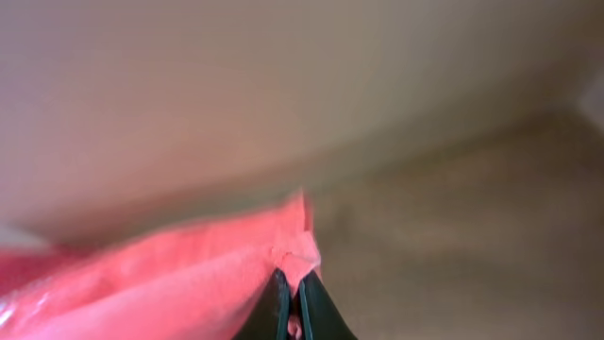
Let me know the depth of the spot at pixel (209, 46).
13.5 inches
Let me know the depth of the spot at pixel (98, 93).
14.3 inches
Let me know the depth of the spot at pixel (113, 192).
20.7 inches
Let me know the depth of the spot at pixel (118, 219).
23.4 inches
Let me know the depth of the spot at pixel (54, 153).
16.9 inches
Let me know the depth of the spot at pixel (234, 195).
24.1 inches
